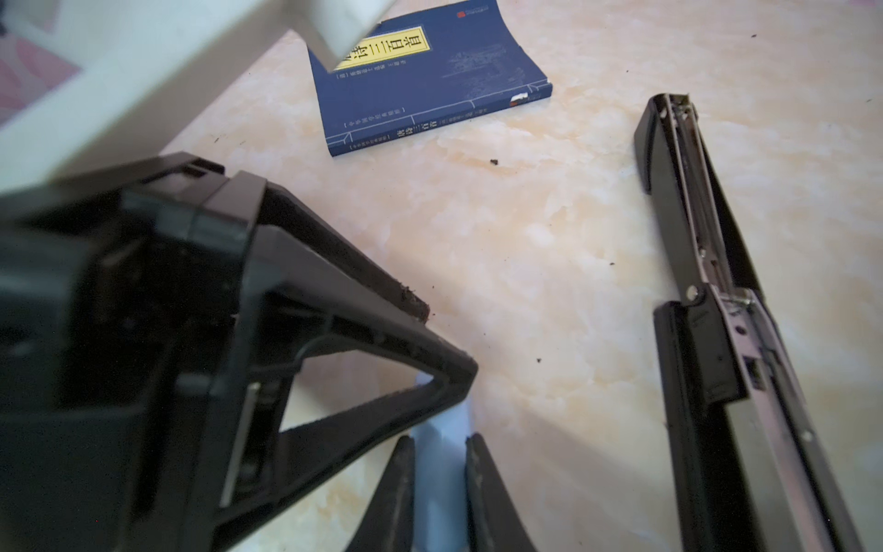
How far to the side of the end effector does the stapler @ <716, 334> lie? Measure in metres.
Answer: right by 0.108 m
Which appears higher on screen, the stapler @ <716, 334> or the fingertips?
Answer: the stapler @ <716, 334>
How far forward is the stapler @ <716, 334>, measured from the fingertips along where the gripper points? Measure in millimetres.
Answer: 34 mm
